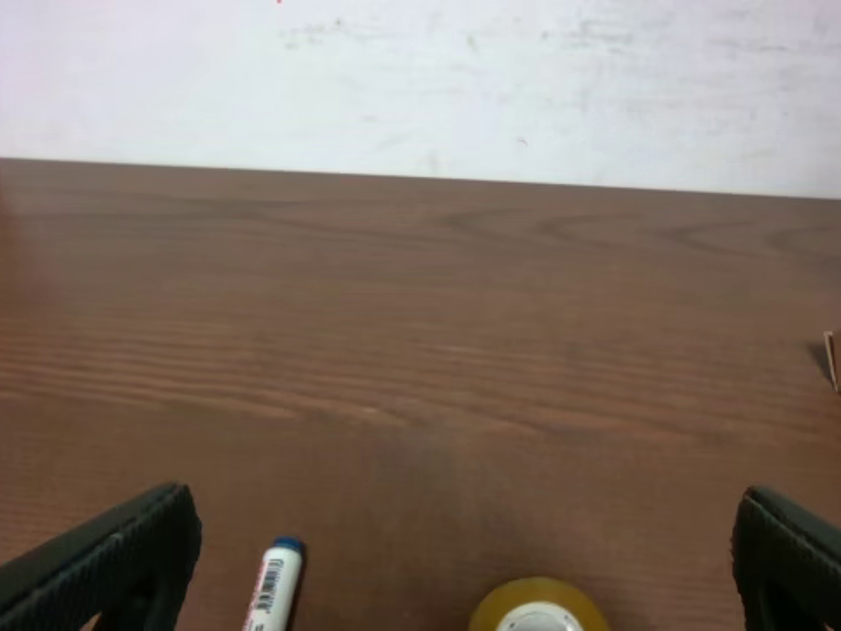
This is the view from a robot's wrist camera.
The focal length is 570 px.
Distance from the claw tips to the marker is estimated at 16.3 cm.
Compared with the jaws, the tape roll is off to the right.
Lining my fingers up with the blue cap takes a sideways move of 7.1 cm to the left.
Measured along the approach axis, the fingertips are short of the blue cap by 10.2 cm.
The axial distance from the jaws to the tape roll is 7.4 cm.
